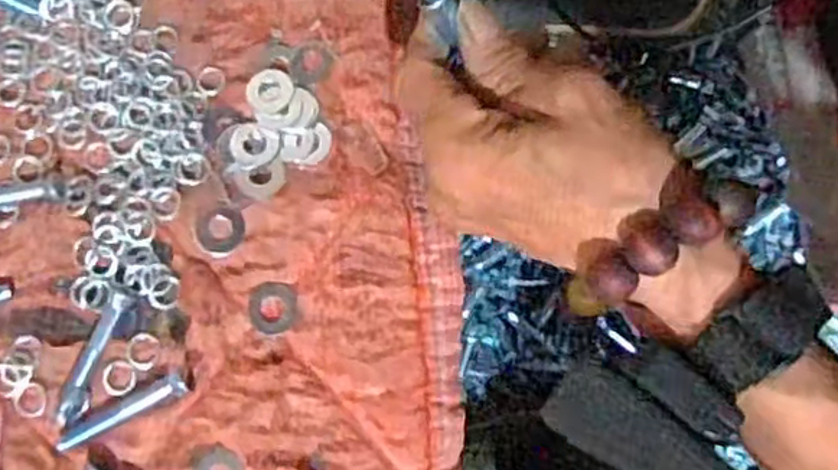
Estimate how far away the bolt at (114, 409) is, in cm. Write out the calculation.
Opposite edges: (57, 444), (188, 379)
Physical size ≈ 5.9 cm
Apparent size = √((188 - 57)² + (444 - 379)²) = 146 px
Focal length ≈ 890 px
Distance = focal length · physical size / apparent size = 890 · 5.9 / 146 = 36.0 cm
